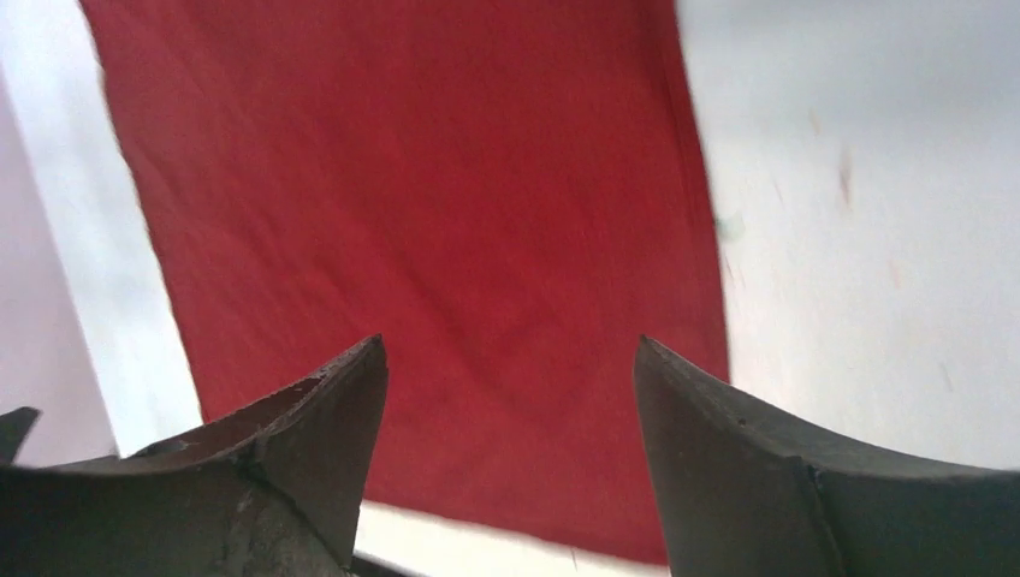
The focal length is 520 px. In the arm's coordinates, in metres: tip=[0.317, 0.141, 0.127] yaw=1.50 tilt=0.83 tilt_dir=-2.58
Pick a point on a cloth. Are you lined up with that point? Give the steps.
Cloth: pixel (421, 204)
Going straight down, the gripper lands at: (641, 273)
Gap right in the picture ≈ -0.131 m
Gap up in the picture ≈ 0.025 m
Picture right, in the arm's axes = (cos(yaw), sin(yaw)) = (cos(1.50), sin(1.50)) = (0.071, 0.997)
Picture up, in the arm's axes = (-sin(yaw), cos(yaw)) = (-0.997, 0.071)
Move = gap right × picture right + gap up × picture up = -0.131 × (0.071, 0.997) + 0.025 × (-0.997, 0.071) = (-0.034, -0.129) m
New position = tip + move = (0.317, 0.141) + (-0.034, -0.129) = (0.283, 0.012) m
Length of the move = √((-0.034)² + (-0.129)²) = 0.133 m
Lined up (within 0.02 m)? 0.133 ≥ 0.02, so no
